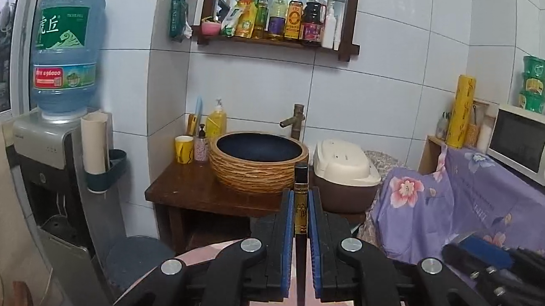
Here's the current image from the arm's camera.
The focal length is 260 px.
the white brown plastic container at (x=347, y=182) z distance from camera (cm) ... 78.4
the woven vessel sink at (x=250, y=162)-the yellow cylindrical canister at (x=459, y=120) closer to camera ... woven vessel sink
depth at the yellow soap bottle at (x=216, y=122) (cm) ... 111.9
